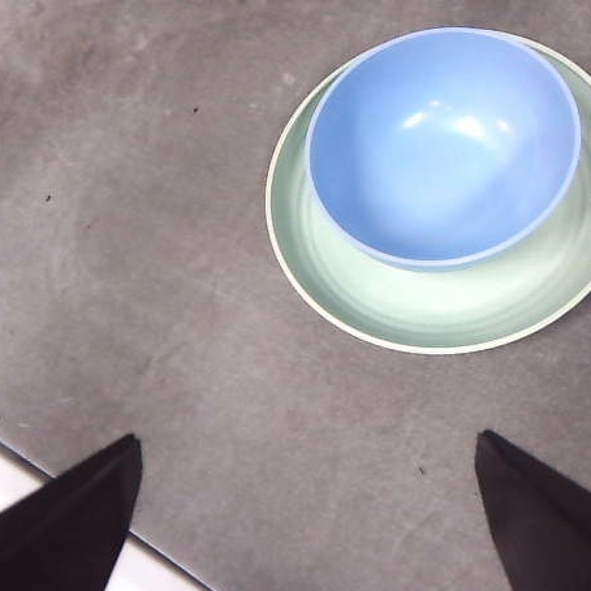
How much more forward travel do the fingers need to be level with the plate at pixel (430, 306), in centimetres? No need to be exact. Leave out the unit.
21
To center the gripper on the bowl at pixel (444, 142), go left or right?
right
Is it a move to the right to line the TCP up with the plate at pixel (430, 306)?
Yep.
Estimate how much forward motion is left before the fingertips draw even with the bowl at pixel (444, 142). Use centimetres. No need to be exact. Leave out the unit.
27
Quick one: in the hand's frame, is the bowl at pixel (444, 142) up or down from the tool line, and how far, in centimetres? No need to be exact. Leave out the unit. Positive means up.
4
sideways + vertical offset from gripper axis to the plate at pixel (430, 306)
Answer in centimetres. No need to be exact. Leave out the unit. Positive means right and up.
7, -5
